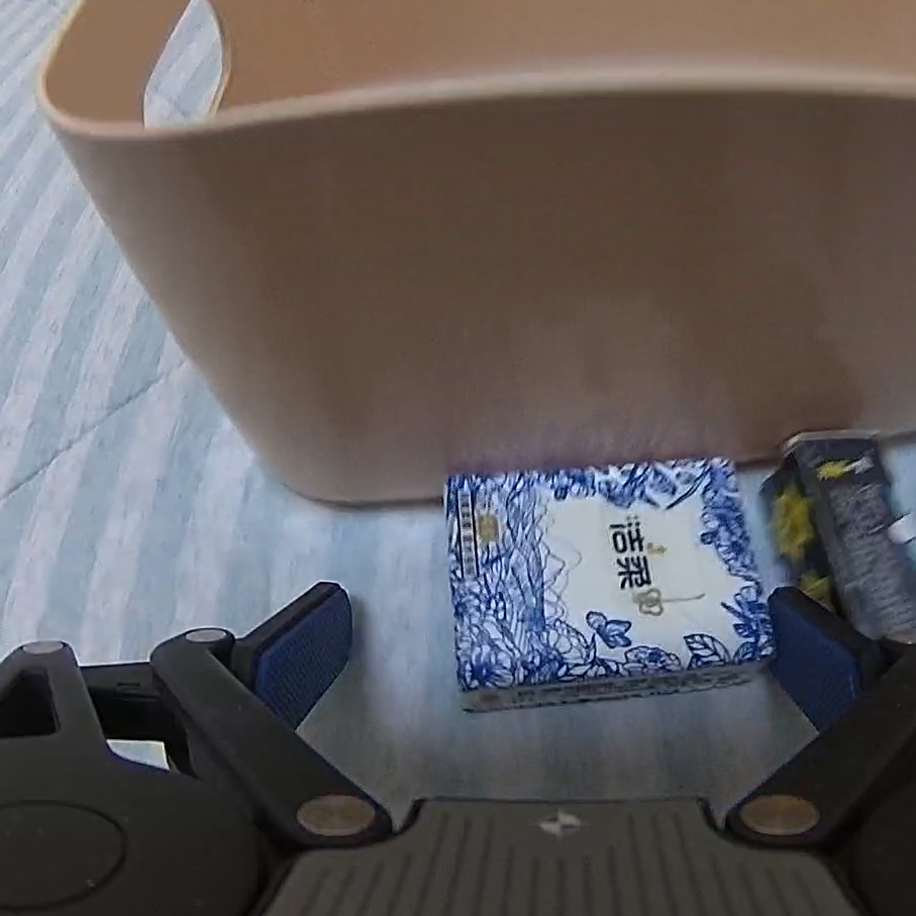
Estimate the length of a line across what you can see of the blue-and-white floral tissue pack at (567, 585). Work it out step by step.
Real size ≈ 6.1 cm
Edges: (451, 595), (759, 571)
Size in the image = sqrt((759 - 451)^2 + (595 - 571)^2) = 309 px
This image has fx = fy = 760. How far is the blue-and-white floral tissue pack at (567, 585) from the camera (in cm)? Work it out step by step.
Distance from the camera = focal length * real size / size in the image = 760 * 6.1 / 309 = 15.0 cm
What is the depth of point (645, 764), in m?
0.144
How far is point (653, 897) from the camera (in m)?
0.050
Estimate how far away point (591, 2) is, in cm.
25.3
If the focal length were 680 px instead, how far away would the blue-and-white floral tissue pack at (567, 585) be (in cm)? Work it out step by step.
Distance from the camera = focal length * real size / size in the image = 680 * 6.1 / 309 = 13.4 cm
